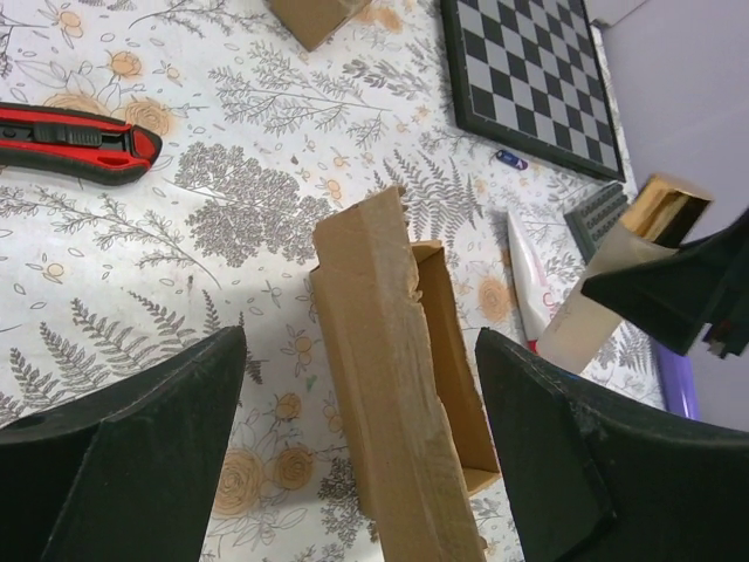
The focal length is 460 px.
(1) With the box at pixel (410, 403) as the destination, does the gold cap at pixel (670, 204) travel closer to the camera or farther from the camera?
Options: closer | farther
Solution: closer
(2) Regarding the picture, is the gold cap at pixel (670, 204) down or up from the box at pixel (410, 403)?
Options: down | up
Solution: up
(3) left or right: which way does the gold cap at pixel (670, 204) go to reach the box at pixel (410, 403)?
Options: left | right
Solution: left
(4) Is the gold cap at pixel (670, 204) less than 9.1 cm wide?
Options: No | Yes
Solution: Yes
